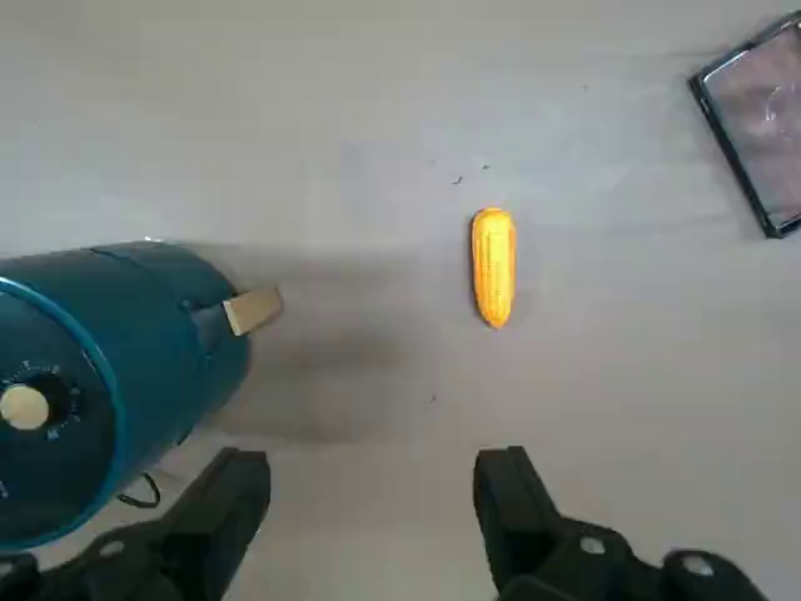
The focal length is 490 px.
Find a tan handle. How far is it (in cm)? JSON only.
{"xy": [254, 309], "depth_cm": 50.0}
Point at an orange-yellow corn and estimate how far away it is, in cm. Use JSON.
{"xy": [493, 264], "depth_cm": 53.3}
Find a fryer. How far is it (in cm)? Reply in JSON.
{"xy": [102, 376], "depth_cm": 34.3}
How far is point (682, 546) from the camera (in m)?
0.635
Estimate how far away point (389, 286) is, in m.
0.579
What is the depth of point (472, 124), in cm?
54.7
